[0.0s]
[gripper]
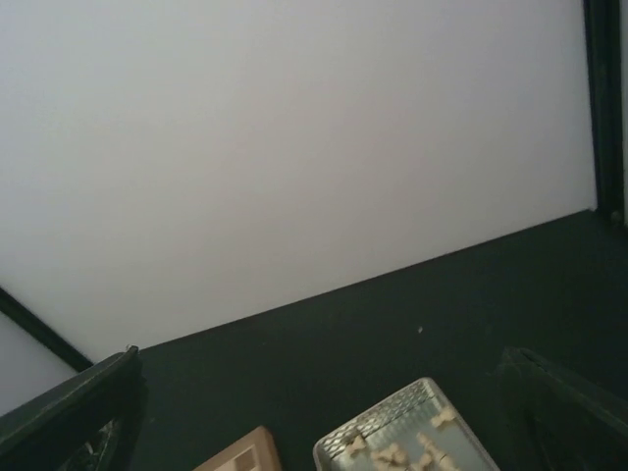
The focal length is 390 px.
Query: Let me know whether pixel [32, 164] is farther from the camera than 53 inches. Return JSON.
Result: {"answer": false}
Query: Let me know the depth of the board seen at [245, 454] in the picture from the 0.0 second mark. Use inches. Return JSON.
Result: {"answer_in": 21}
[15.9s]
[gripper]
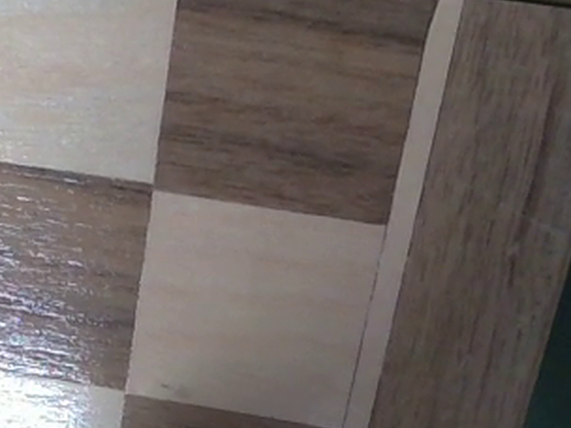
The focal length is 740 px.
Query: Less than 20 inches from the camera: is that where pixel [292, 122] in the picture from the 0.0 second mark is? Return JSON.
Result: {"answer": false}
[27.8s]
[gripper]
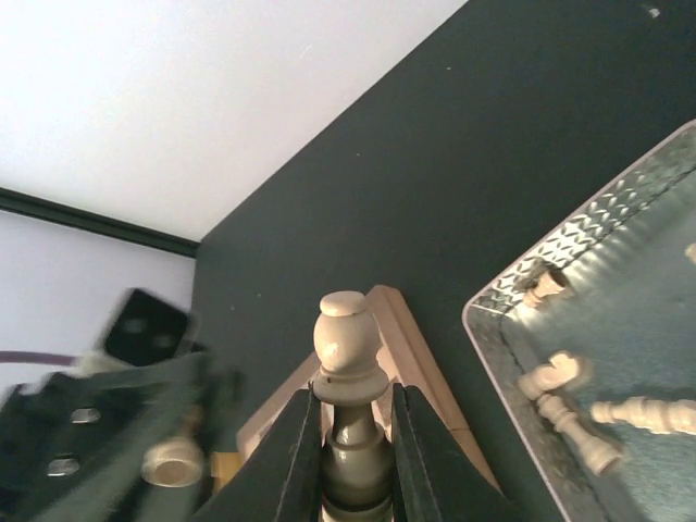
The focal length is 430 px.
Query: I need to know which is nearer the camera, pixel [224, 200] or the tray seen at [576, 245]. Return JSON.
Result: {"answer": "tray seen at [576, 245]"}
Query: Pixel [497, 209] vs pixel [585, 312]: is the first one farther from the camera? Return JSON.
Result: {"answer": true}
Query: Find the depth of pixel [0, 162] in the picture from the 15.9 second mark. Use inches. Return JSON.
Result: {"answer_in": 4}
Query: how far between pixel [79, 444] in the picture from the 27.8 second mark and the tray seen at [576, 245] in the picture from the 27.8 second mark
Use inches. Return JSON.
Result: {"answer_in": 11}
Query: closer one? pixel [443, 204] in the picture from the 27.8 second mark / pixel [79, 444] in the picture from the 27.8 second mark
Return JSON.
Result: {"answer": "pixel [79, 444] in the picture from the 27.8 second mark"}
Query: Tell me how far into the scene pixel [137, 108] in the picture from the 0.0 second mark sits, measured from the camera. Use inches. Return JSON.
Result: {"answer_in": 23}
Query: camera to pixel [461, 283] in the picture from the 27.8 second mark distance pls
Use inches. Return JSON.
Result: {"answer_in": 14}
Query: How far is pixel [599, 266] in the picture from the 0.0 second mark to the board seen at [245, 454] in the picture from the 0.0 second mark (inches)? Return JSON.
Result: {"answer_in": 22}
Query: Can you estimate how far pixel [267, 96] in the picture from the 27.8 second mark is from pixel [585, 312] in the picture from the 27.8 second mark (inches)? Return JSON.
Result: {"answer_in": 19}
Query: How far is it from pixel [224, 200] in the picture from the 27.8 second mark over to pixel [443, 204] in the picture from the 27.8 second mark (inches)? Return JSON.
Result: {"answer_in": 20}
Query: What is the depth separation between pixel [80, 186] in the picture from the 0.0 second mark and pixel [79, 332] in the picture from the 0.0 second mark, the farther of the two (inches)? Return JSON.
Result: {"answer_in": 10}
